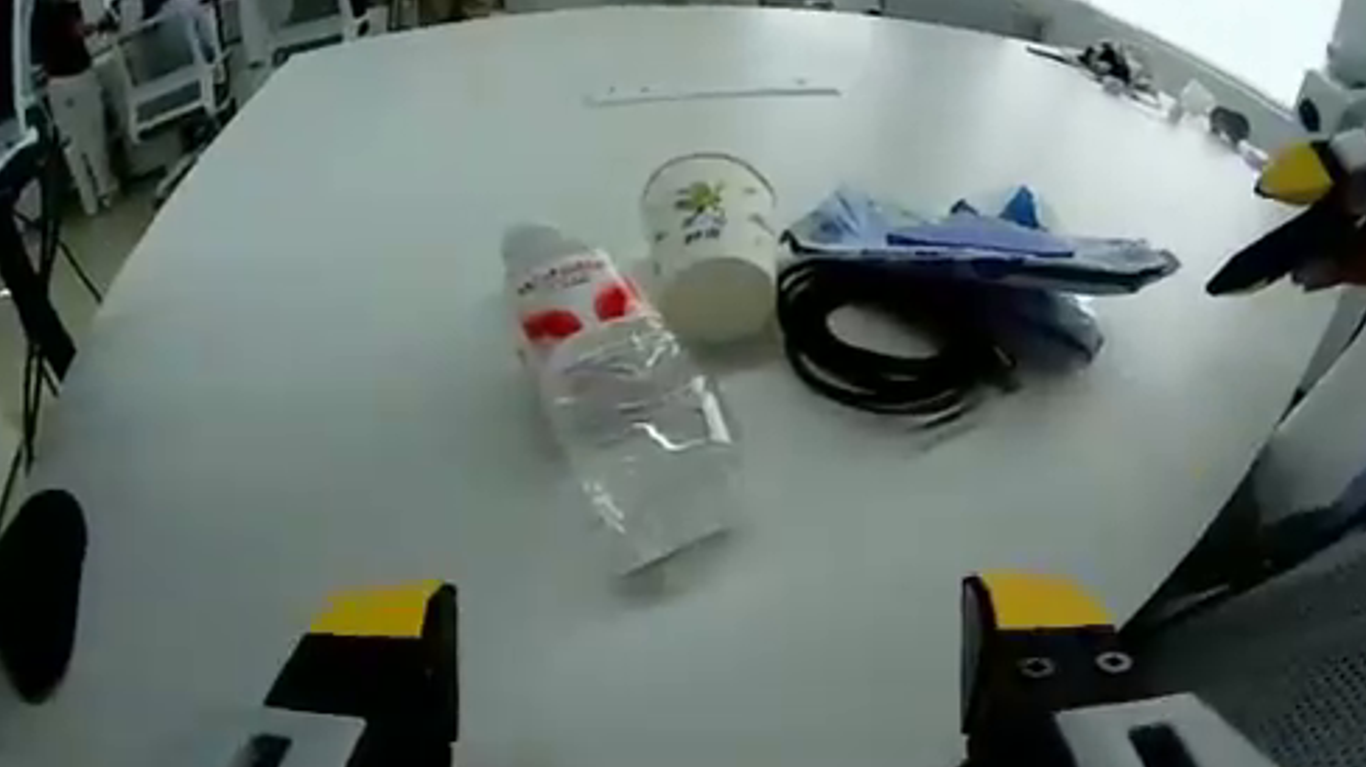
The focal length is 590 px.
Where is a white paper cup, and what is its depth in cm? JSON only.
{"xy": [706, 205], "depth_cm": 27.2}
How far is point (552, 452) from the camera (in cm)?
22.8
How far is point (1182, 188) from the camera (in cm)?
60.9
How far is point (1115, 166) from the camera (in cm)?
60.8
